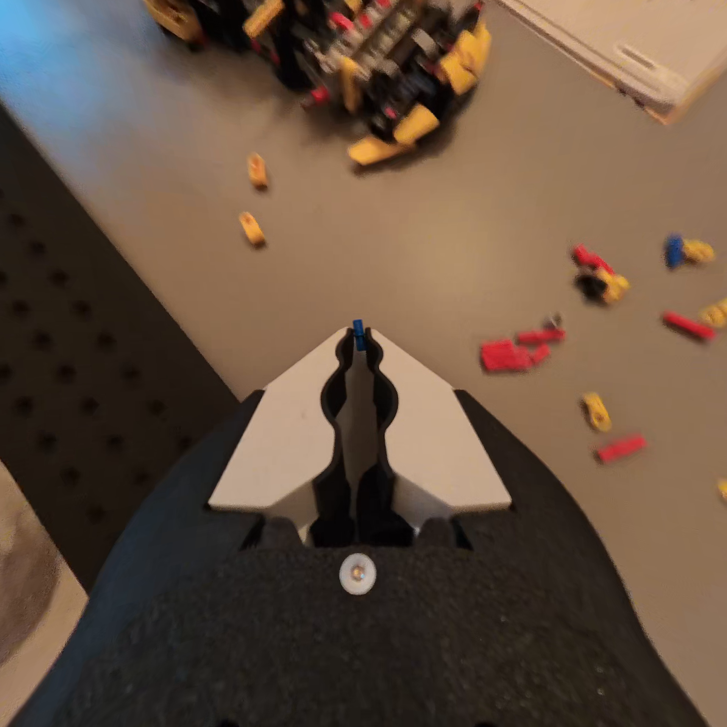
Query: Quick check: how far is the surface at (415, 350) from the blurred model at (354, 67)? Give it in centimeters.
Result: I get 15.1cm.
Query: More than 37cm between the camera and the blurred model at (354, 67)? (Y/N)
Result: N
Query: Range to the surface at (417, 183)? Give it in centimeters.
Result: Roughly 17.9cm from the viewpoint.
Query: What's the distance from my viewpoint to the surface at (415, 350)? Give it in centimeters.
Result: I'd estimate 16.5cm.
Query: The surface at (269, 97): less than 31cm from camera? (Y/N)
Result: Y
Query: how far away is the surface at (374, 474) from the camera in this shot
Give it in centimeters.
Result: Around 15.6cm.
